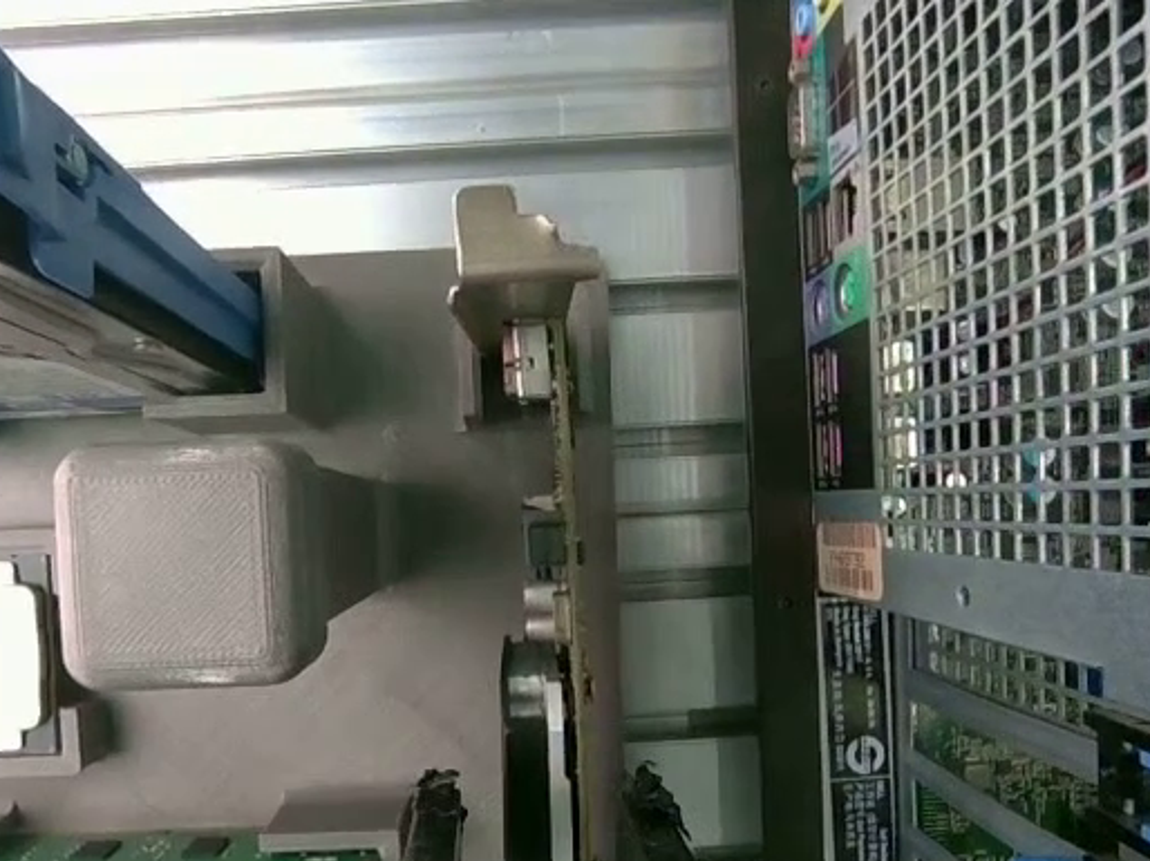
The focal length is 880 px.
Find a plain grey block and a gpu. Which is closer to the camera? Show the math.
Plain grey block: at (186, 560), depth ≈ 9.9 cm
Gpu: at (538, 850), depth ≈ 16.7 cm
Comparison: 9.9 < 16.7
Answer: plain grey block
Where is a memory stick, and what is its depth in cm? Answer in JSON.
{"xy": [81, 850], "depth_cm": 22.9}
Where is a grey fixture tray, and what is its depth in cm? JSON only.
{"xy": [392, 672], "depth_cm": 24.2}
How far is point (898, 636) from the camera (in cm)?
22.7
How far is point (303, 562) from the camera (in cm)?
10.4
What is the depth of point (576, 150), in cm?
24.1
